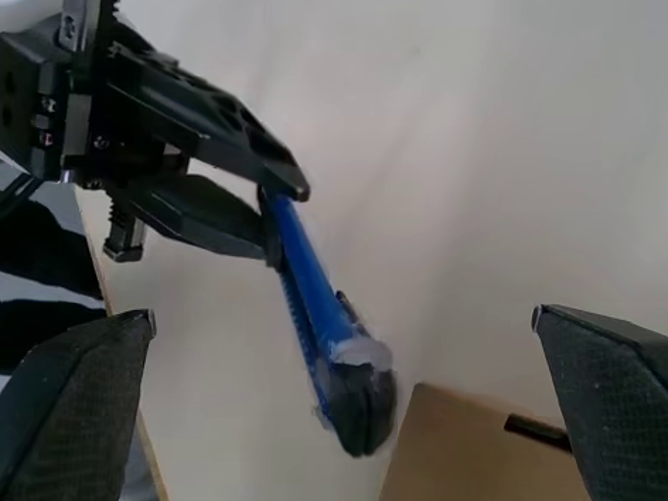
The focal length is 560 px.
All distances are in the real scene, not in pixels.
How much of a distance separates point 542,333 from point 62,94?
0.14 metres

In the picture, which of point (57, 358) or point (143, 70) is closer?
point (57, 358)

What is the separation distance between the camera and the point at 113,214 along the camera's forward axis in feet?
0.62

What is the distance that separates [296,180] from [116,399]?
0.254 feet

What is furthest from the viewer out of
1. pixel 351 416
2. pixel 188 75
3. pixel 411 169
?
pixel 411 169

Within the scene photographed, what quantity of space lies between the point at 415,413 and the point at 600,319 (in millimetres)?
69

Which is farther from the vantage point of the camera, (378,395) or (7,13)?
(7,13)

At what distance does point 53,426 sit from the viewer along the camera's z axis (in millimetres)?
61

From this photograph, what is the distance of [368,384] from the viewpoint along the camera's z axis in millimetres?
116

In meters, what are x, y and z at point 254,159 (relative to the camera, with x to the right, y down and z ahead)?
(-0.020, -0.023, 0.142)

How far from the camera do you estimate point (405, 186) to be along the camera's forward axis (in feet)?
0.77

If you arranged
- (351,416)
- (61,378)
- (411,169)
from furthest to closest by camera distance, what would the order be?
(411,169) → (351,416) → (61,378)

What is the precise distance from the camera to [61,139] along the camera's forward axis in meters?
0.16

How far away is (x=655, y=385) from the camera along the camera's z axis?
6.8 centimetres

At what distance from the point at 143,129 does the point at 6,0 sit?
0.06 metres

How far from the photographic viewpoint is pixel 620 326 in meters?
0.08

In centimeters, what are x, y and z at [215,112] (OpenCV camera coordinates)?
(-3.1, -3.6, 14.7)

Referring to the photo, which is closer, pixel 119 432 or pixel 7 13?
pixel 119 432

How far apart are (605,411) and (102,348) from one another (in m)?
0.07

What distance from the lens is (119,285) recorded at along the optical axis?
301 mm

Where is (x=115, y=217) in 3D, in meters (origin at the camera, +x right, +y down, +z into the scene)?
(-0.075, -0.011, 0.191)

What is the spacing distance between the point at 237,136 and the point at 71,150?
57mm

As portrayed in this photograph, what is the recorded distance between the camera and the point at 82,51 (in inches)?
6.04
